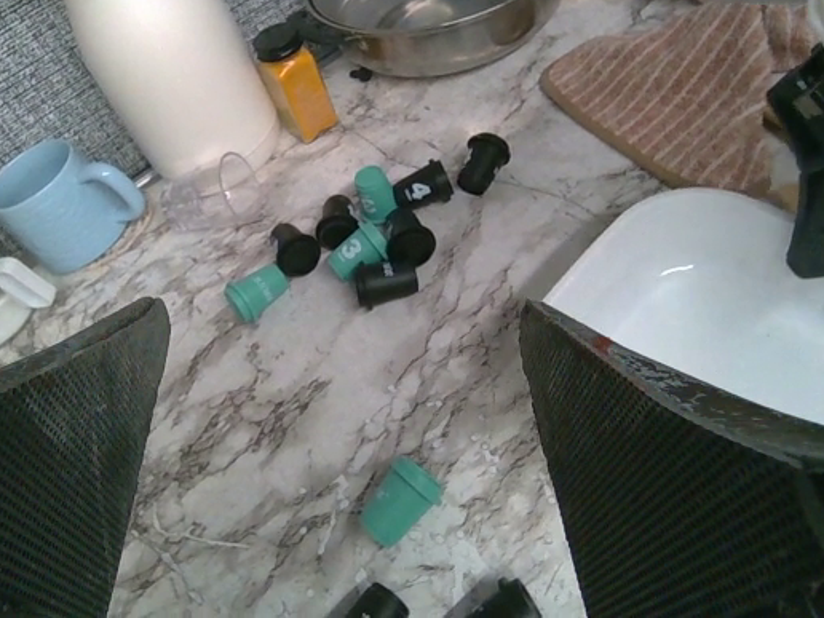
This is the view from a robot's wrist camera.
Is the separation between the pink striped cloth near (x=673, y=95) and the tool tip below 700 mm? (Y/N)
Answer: Y.
